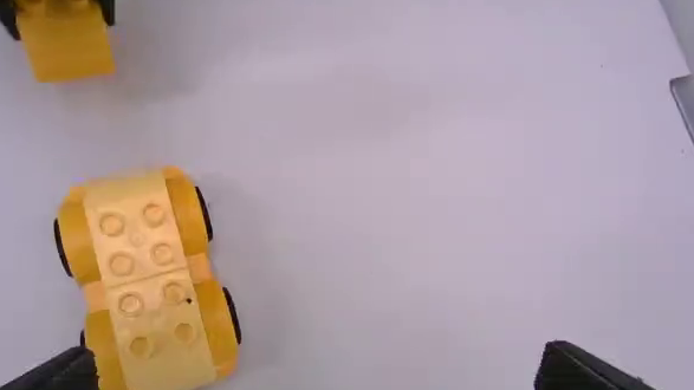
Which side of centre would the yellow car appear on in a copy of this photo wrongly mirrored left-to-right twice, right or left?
Left.
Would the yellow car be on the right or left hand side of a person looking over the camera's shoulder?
Left.
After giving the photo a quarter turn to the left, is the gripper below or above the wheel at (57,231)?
Above.
